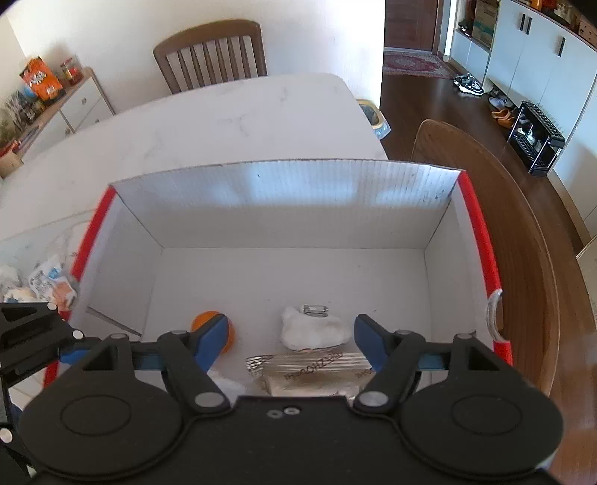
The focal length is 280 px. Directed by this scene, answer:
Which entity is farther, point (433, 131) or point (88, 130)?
point (88, 130)

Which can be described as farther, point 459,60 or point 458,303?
point 459,60

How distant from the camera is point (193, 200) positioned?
0.620ft

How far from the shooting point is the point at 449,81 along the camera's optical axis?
158.5 centimetres

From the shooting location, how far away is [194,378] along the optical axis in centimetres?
6.3

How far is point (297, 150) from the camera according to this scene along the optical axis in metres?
0.31

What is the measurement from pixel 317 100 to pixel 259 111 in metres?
0.09

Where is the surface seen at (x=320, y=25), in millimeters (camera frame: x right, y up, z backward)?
(89, 804, -719)

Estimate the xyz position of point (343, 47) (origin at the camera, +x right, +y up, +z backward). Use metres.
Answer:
(0.177, 0.762, -0.800)

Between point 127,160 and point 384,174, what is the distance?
1.232ft

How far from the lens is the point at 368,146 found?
1.018 ft

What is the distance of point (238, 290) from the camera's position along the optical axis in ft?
0.74

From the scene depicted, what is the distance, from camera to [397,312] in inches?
8.01

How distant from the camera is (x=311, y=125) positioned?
33.7 centimetres

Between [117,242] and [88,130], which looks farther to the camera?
[88,130]

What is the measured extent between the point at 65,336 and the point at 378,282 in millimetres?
228

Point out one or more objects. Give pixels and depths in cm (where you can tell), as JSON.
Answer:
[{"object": "white marble table", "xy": [224, 127], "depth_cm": 35.4}, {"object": "metal pin", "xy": [315, 309]}, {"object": "wooden chair", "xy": [213, 52], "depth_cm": 75.9}, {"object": "silver foil packet", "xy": [309, 364], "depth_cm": 16.4}]

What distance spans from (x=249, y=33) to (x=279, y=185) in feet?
2.76
